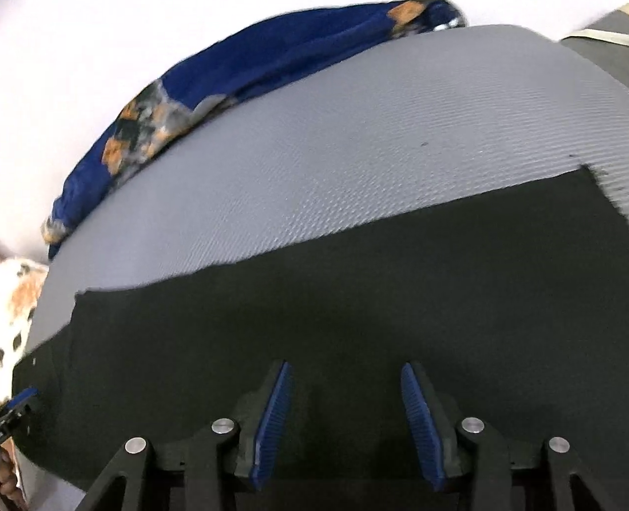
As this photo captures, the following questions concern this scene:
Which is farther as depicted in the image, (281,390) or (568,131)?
(568,131)

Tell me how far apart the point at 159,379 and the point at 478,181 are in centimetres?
25.3

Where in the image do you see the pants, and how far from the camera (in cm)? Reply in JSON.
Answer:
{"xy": [397, 299], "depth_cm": 14.6}

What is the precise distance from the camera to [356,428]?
0.12 m

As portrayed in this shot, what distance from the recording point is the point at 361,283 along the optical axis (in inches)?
6.32

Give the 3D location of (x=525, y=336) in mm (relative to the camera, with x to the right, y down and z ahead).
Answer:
(92, 34, 107)

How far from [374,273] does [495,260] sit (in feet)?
0.21

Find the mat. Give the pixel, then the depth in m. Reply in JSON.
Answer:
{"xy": [397, 141], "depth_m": 0.217}

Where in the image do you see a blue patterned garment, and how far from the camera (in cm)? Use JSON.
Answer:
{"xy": [229, 81], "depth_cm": 39.2}

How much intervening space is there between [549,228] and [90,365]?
0.41m

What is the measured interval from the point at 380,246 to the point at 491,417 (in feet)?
0.35

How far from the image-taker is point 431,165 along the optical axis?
0.19 metres

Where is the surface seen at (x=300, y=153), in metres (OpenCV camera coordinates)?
(-0.013, -0.091, 0.261)

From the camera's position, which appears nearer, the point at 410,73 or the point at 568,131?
the point at 568,131

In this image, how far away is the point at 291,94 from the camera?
36.3 centimetres

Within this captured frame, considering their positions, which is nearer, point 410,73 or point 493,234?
point 493,234

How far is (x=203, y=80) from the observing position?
0.39 metres

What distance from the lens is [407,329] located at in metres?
0.14

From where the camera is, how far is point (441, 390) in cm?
11.2

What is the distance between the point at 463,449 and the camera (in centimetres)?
6.1
